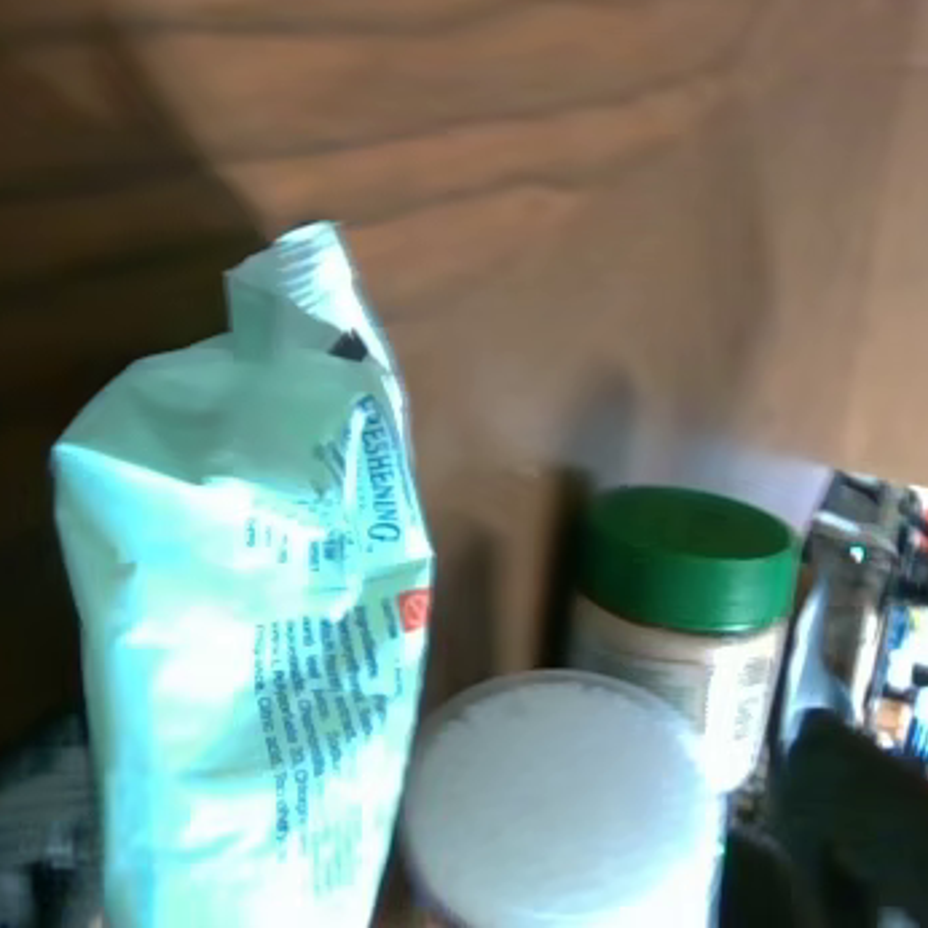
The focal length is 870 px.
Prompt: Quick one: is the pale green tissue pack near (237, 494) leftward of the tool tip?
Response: Yes.

